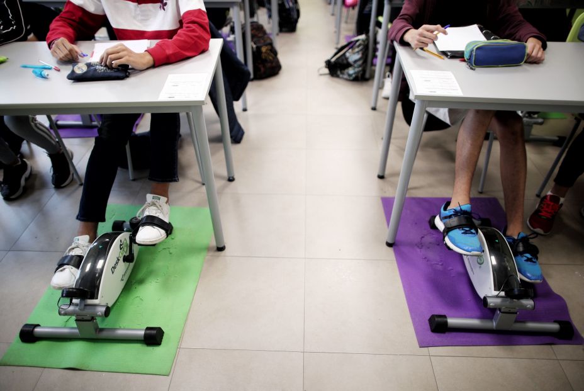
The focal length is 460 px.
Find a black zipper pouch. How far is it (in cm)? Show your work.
Pixel: (96, 72)
Endpoints: (69, 72), (129, 72)
Apparent size = 129 - 69 = 60 px
Real size ≈ 18.9 cm
Depth = focal length * real size / apparent size = 460 * 18.9 / 60 = 144.9 cm
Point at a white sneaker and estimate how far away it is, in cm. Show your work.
Pixel: (68, 270)
Endpoints: (57, 289), (85, 235)
Apparent size = sqrt((85 - 57)^2 + (289 - 235)^2) = 61 px
Real size ≈ 20.1 cm
Depth = focal length * real size / apparent size = 460 * 20.1 / 61 = 151.6 cm
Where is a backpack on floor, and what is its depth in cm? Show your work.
Pixel: (263, 53)
Endpoints: (256, 22), (269, 77)
Apparent size = sqrt((269 - 256)^2 + (77 - 22)^2) = 57 px
Real size ≈ 38.8 cm
Depth = focal length * real size / apparent size = 460 * 38.8 / 57 = 313.1 cm
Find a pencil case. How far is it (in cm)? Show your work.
Pixel: (495, 53)
Endpoints: (464, 54), (527, 52)
Apparent size = sqrt((527 - 464)^2 + (54 - 52)^2) = 63 px
Real size ≈ 20.4 cm
Depth = focal length * real size / apparent size = 460 * 20.4 / 63 = 149.0 cm
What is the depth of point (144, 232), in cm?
160.3
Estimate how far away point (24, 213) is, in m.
2.005
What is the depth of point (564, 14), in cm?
241.1
